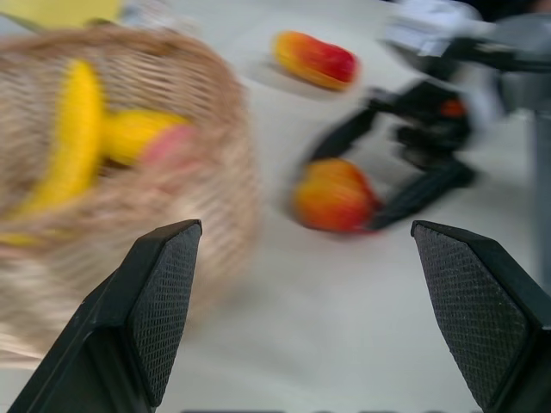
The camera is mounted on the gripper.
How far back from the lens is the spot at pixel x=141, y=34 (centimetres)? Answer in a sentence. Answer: Seen from the camera, the spot at pixel x=141, y=34 lies at a depth of 22.2 centimeters.
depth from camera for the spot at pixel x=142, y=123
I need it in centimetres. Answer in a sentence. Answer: Along the camera's viewing axis, the spot at pixel x=142, y=123 is 24.4 centimeters out.
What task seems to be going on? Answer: Robot grippers picking up fruit
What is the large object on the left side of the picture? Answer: It is a light brown woven basket.
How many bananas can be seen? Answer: One
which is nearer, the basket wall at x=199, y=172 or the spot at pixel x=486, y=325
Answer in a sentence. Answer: Out of the basket wall at x=199, y=172 and the spot at pixel x=486, y=325, closest to the camera is the spot at pixel x=486, y=325.
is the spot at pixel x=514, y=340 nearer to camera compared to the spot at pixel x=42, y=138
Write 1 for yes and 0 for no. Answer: 1
